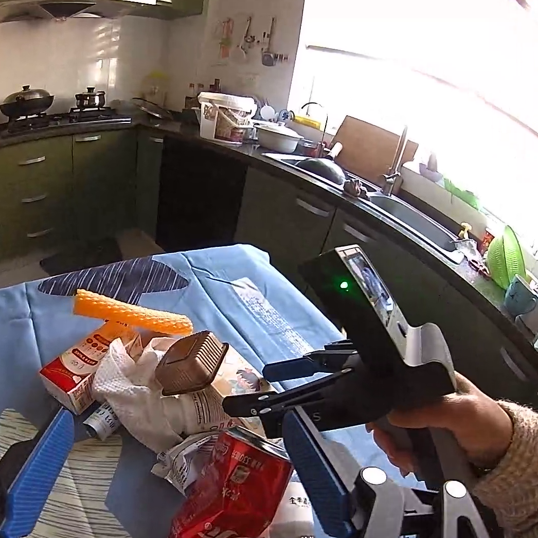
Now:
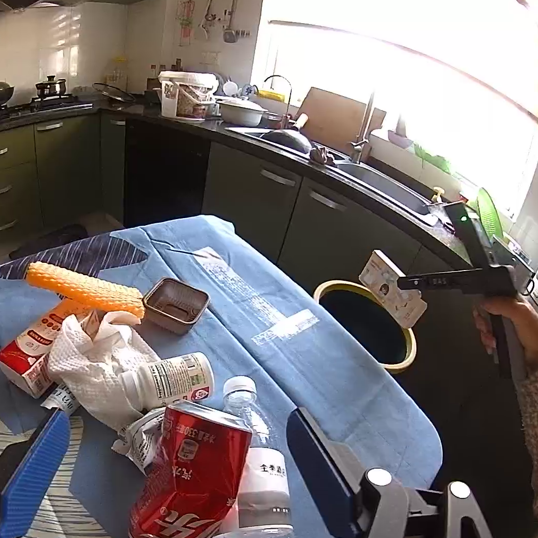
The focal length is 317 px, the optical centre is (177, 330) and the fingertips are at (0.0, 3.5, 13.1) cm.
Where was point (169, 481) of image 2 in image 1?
[217, 500]
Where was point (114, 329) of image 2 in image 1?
[157, 354]
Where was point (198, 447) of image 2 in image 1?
[249, 473]
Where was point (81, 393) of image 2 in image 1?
[124, 414]
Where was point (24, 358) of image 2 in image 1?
[69, 376]
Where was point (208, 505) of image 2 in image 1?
[248, 524]
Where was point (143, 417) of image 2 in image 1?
[183, 442]
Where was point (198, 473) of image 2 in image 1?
[245, 496]
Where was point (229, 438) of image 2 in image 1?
[275, 468]
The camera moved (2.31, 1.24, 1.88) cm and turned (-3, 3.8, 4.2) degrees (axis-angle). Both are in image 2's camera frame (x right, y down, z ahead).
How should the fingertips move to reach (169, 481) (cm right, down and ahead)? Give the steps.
Same point in image 1: (217, 500)
Lens distortion: too large to triangulate
Estimated depth: about 18.4 cm
Right of the camera: about -0.5 cm
Down from the camera: about 9.5 cm
From the fingertips = (right, down, depth) - fingertips = (-0.5, 9.5, 18.4) - (0.0, 3.5, 13.1) = (-0.5, 6.0, 5.3) cm
Between the fingers? no
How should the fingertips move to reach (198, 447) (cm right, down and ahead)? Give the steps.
Same point in image 1: (249, 473)
Lens distortion: too large to triangulate
Estimated depth: about 18.4 cm
Right of the camera: about 1.3 cm
Down from the camera: about 7.2 cm
From the fingertips = (right, down, depth) - fingertips = (1.3, 7.2, 18.4) - (0.0, 3.5, 13.1) = (1.3, 3.7, 5.3) cm
Between the fingers? no
